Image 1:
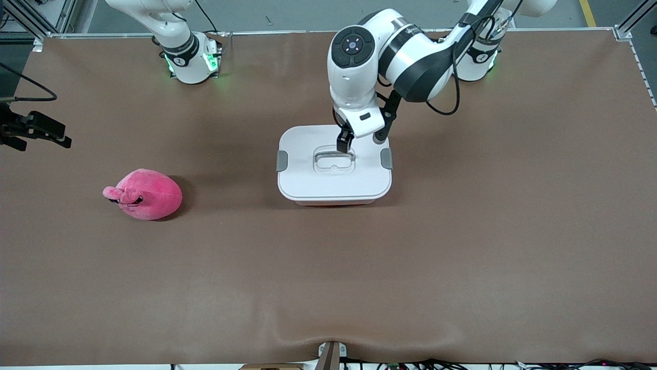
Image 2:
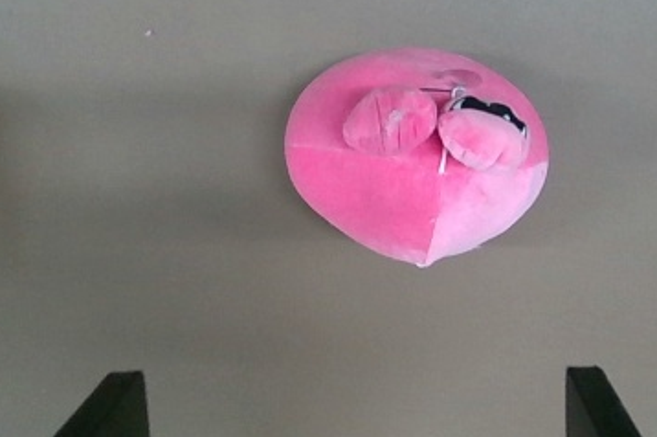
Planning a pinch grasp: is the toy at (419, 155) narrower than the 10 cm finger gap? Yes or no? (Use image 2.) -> No.
